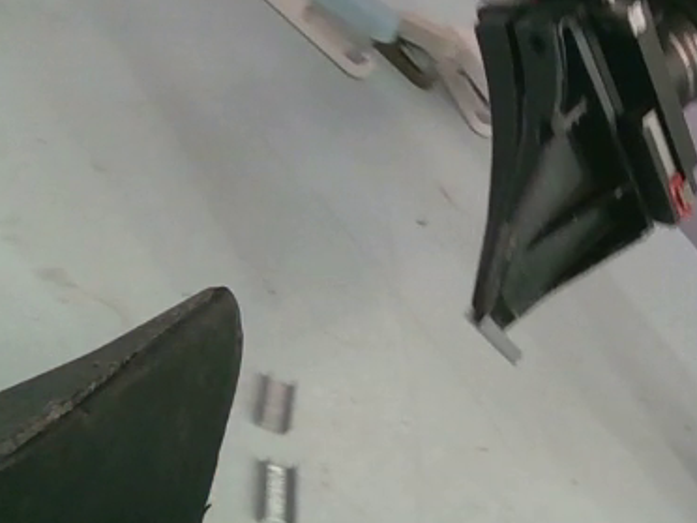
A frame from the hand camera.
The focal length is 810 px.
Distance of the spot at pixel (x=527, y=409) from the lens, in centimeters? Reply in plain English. From the viewpoint of this photo, the spot at pixel (x=527, y=409) is 45.3 cm away.
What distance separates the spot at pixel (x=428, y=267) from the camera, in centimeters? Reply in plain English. Measured from the camera, the spot at pixel (x=428, y=267) is 48.6 cm away.
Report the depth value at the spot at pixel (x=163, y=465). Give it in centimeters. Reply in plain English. The estimated depth of the spot at pixel (x=163, y=465) from the camera is 12.0 cm.
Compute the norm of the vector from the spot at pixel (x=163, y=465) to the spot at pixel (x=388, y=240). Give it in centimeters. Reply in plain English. In the real scene, the spot at pixel (x=163, y=465) and the spot at pixel (x=388, y=240) are separated by 36.8 cm, point to point.
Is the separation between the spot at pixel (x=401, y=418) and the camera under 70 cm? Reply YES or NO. YES
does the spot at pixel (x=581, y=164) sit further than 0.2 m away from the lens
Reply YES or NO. YES
